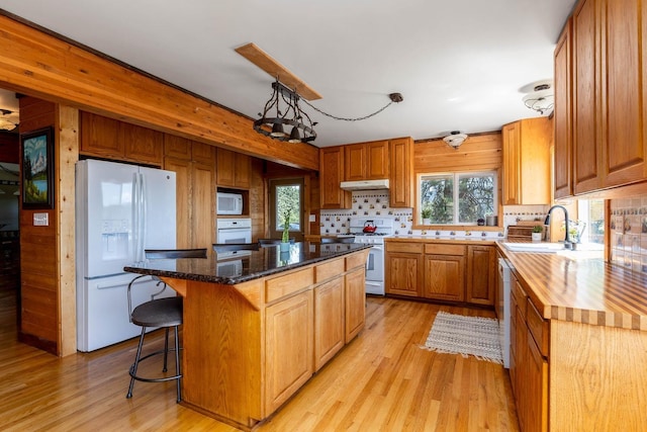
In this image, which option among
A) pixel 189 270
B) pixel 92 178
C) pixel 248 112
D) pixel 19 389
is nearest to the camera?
pixel 189 270

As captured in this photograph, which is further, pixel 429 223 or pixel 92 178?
pixel 429 223

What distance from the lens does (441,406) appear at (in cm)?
198

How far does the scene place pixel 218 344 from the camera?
1825 mm

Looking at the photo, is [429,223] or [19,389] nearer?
[19,389]

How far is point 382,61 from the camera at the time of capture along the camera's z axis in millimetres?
2320

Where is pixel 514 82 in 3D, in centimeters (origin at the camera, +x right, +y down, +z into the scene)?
(161, -113, 268)

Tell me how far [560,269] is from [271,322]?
168cm

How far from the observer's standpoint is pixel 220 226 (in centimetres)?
441

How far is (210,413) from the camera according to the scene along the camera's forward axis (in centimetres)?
186

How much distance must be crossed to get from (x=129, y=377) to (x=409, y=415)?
196 cm

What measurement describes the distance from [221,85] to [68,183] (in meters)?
1.56

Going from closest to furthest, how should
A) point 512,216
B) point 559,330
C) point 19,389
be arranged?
point 559,330
point 19,389
point 512,216

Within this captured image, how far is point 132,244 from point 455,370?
3016mm

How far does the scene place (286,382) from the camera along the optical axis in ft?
6.39

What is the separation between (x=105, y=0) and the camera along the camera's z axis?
1.67 metres

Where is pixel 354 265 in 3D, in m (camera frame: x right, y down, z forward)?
(0.28, 0.45, 2.91)

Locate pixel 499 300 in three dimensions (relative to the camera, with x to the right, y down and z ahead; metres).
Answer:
(1.67, 0.81, 3.02)

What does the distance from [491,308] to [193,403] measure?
3575 mm

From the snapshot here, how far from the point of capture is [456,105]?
325cm

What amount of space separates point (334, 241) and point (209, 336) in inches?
83.0

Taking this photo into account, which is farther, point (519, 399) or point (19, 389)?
point (19, 389)

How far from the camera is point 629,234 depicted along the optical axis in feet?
5.91
